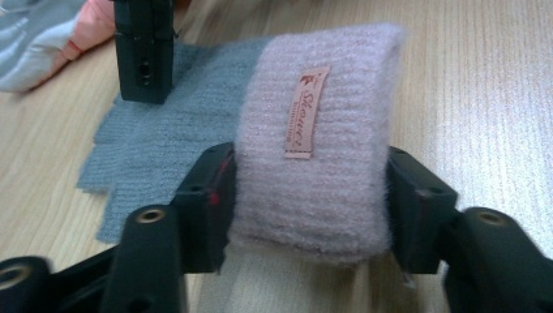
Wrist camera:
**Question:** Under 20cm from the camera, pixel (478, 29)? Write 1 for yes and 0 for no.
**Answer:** 1

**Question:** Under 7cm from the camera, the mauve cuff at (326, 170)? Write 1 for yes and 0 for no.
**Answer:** 0

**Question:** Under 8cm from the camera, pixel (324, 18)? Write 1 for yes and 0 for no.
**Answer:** 0

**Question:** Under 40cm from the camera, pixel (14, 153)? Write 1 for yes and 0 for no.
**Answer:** 1

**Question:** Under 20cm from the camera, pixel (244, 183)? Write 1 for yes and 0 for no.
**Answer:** 1

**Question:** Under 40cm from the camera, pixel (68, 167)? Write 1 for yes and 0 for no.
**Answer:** 1

